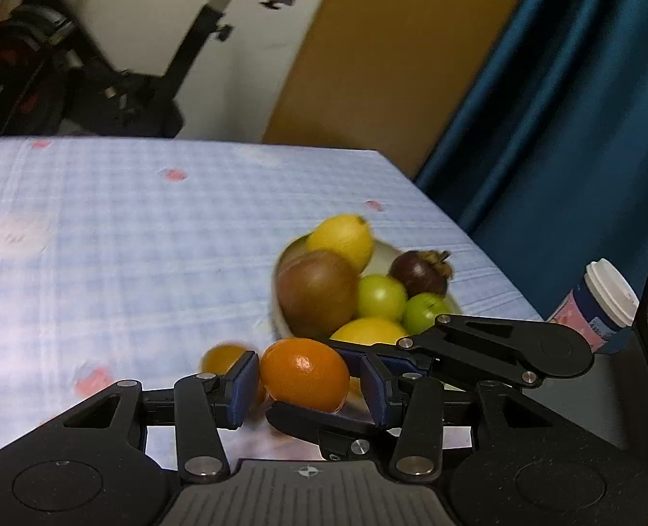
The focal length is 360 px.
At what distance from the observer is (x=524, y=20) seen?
46.4 cm

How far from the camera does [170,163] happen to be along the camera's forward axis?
353 millimetres

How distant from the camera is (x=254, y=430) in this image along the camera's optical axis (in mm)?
192

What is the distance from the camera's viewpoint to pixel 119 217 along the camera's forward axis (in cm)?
26.6

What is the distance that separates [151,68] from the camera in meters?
0.99

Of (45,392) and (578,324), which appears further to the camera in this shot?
(578,324)

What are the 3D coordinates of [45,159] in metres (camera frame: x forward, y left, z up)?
(0.275, 0.285, 0.110)

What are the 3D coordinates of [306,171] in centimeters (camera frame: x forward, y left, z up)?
(46.3, 2.3, 12.2)

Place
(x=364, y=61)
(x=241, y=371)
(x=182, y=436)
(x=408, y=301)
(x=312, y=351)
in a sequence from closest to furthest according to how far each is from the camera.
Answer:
(x=182, y=436), (x=241, y=371), (x=312, y=351), (x=408, y=301), (x=364, y=61)

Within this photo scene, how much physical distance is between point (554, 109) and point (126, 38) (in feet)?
4.06

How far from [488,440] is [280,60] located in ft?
4.06

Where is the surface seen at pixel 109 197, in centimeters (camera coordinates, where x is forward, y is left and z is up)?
(27.8, 19.3, 6.1)

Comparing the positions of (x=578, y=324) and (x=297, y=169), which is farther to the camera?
(x=297, y=169)

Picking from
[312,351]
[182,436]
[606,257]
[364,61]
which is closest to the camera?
[182,436]

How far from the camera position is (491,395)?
0.270ft

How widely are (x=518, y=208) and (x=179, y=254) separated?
0.52 metres

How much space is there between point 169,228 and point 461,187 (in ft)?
1.89

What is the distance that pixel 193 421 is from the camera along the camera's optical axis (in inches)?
2.86

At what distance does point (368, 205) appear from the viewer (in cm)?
46.2

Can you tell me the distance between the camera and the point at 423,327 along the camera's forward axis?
0.863 ft

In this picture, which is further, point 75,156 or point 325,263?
point 75,156

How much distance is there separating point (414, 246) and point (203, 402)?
0.39 m

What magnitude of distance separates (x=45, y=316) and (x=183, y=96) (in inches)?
44.18
